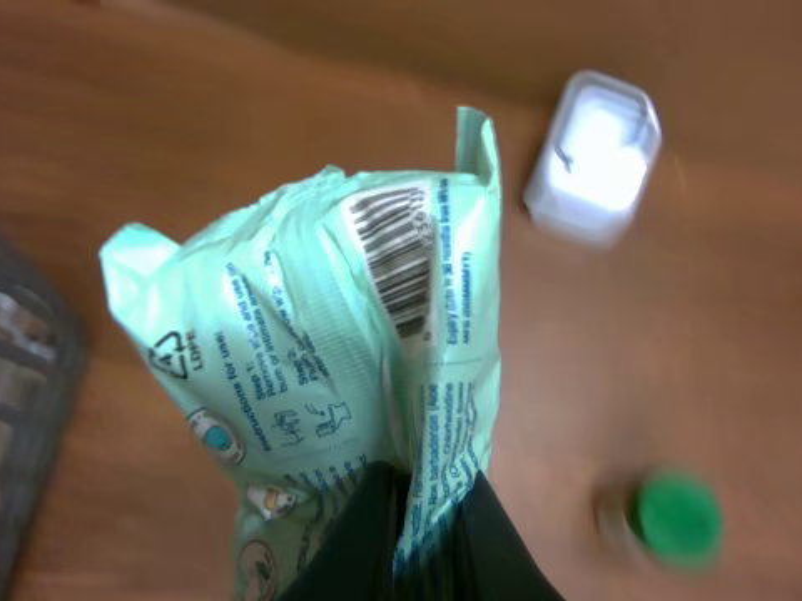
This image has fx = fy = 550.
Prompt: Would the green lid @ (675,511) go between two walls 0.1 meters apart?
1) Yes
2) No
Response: 1

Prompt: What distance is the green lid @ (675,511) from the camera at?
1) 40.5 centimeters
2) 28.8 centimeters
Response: 1

